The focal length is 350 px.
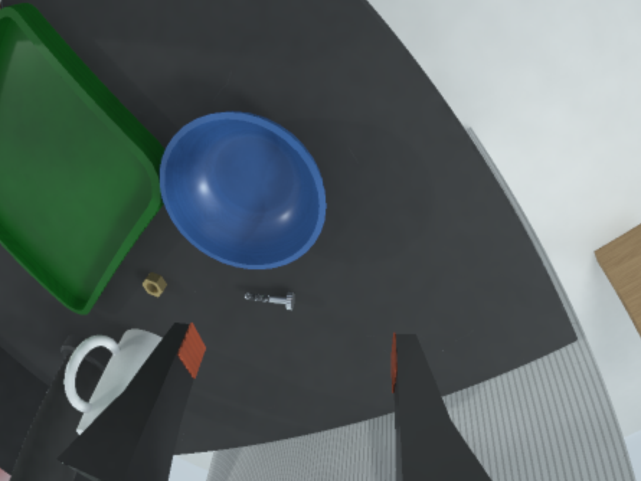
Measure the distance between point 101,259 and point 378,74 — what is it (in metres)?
0.242

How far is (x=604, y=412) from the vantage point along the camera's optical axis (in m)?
0.250

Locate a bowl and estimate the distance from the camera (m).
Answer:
[242, 190], 0.187 m

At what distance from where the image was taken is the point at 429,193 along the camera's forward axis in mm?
174

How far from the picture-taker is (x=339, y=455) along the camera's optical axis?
0.489 meters

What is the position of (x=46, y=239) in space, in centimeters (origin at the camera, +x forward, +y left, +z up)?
(24.5, 24.3, 0.3)

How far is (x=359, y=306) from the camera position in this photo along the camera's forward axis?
0.763ft

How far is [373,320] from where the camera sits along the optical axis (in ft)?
0.786

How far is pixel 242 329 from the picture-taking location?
10.59 inches

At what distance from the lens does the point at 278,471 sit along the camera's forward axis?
21.81 inches

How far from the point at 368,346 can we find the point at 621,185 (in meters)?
1.254

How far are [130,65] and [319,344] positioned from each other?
0.759ft

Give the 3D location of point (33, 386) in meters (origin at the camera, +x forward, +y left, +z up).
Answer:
(0.506, 0.598, -0.282)

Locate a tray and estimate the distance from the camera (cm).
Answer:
[56, 160], 19.4 cm

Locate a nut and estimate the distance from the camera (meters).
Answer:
(151, 287), 0.250 meters

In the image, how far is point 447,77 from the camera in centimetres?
86.1

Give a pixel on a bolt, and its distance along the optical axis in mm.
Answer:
(272, 298), 230 mm
